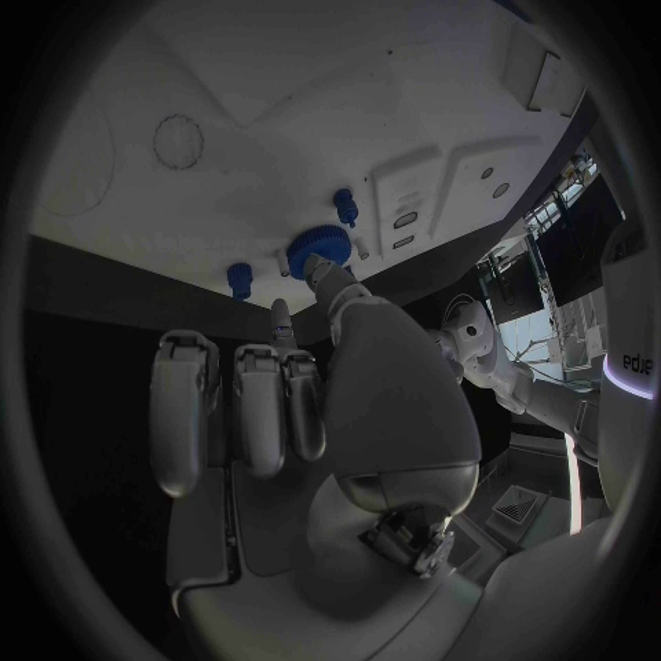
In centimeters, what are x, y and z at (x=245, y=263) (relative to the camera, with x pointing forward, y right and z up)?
(14.6, -6.9, 4.5)

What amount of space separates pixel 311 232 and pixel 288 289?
0.093 meters

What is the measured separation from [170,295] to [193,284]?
0.028m

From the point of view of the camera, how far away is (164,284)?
11.9 centimetres

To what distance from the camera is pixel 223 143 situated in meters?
0.060

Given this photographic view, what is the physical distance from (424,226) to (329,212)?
11.5cm

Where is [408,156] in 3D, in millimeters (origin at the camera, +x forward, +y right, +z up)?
(95, 54, 92)

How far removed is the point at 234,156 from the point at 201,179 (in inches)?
0.80

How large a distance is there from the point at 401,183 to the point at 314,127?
0.232ft

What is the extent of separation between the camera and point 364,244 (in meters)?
0.175

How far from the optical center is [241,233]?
4.54 inches

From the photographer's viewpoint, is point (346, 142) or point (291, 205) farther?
point (291, 205)

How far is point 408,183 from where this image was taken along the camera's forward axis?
110 millimetres

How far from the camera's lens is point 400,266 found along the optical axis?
0.274m

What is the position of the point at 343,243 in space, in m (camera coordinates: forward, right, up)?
(0.149, 0.014, 0.058)

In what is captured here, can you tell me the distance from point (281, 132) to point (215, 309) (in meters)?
0.178

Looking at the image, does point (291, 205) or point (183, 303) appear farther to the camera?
point (183, 303)

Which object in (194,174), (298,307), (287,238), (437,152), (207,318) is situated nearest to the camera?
(194,174)

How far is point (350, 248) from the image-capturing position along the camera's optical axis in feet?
0.520

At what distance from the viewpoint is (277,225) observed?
12.3cm

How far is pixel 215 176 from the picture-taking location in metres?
0.072

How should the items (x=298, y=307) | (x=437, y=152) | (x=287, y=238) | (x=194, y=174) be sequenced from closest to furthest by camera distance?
(x=194, y=174)
(x=437, y=152)
(x=287, y=238)
(x=298, y=307)

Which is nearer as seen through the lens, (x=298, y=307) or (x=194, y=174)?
(x=194, y=174)
